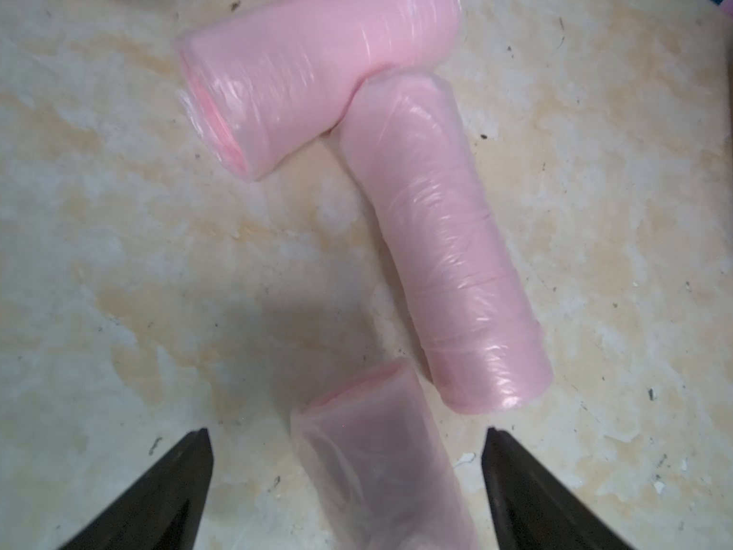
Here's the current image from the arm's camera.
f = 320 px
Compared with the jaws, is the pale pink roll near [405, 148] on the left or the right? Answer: right
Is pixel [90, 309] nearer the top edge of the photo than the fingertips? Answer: yes
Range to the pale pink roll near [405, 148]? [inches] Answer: 5.4
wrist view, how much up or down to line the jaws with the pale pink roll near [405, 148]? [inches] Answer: 2.7 up
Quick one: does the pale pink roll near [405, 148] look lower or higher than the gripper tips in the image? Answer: higher
